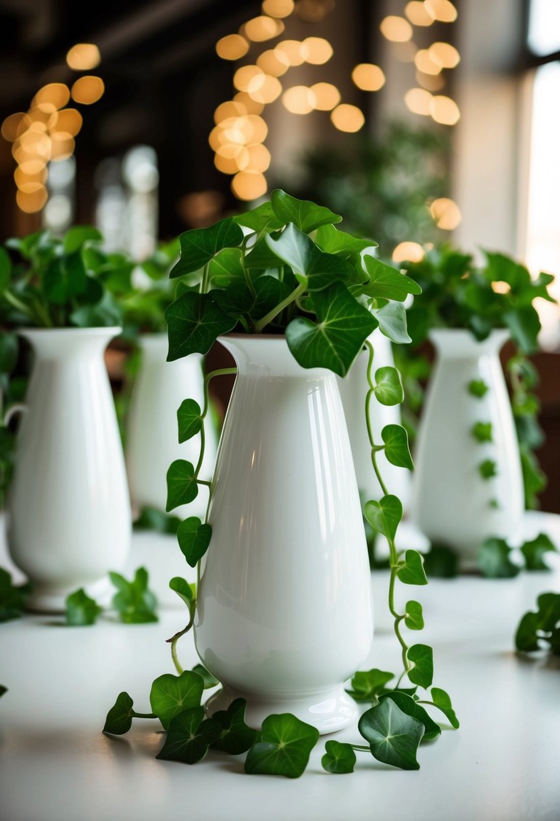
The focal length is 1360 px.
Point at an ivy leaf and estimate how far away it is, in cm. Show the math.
Position in the image: (331, 331)
Edge pixels: (301, 366), (357, 302)
Apparent size = sqrt((357 - 301)**2 + (366 - 302)**2) = 85 px
True size ~ 5.2 cm
Depth = focal length * true size / apparent size = 1360 * 5.2 / 85 = 83.2 cm
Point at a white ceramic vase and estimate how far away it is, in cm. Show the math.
Position in the image: (283, 545)
Edge pixels: (277, 338), (293, 713)
Apparent size = sqrt((293 - 277)**2 + (713 - 338)**2) = 375 px
True size ~ 25.0 cm
Depth = focal length * true size / apparent size = 1360 * 25.0 / 375 = 90.7 cm
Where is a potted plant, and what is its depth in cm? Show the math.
Position in the image: (473, 401)
Edge pixels: (471, 258), (471, 566)
Apparent size = 566 - 258 = 308 px
True size ~ 30.8 cm
Depth = focal length * true size / apparent size = 1360 * 30.8 / 308 = 136.0 cm
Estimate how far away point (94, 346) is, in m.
1.21
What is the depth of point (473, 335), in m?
1.33
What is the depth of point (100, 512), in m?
1.21
